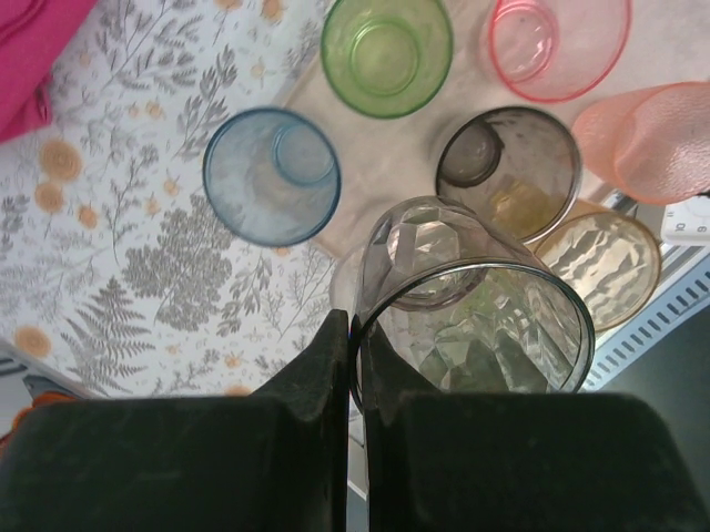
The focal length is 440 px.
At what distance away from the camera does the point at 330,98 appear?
1.208ft

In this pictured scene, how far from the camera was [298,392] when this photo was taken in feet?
0.260

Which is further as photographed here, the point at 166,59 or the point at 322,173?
the point at 166,59

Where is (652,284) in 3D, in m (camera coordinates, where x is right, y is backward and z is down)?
(0.189, -0.269, 0.011)

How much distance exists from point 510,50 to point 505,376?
294 mm

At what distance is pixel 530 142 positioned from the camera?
0.862 ft

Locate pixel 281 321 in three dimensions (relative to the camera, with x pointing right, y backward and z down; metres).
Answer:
(-0.073, -0.456, 0.058)

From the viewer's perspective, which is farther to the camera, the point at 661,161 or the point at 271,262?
the point at 271,262

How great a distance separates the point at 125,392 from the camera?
0.502 metres

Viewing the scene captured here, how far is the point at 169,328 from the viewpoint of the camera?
1.528 ft

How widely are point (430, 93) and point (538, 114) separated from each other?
0.236ft

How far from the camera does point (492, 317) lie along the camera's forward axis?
0.170 meters

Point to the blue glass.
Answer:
[272,175]

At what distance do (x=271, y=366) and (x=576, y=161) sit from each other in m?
0.359

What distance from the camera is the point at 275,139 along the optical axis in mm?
264

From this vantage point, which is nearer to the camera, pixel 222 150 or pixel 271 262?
pixel 222 150

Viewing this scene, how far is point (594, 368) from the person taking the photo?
457mm

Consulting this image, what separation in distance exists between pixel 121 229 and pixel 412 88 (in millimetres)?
306
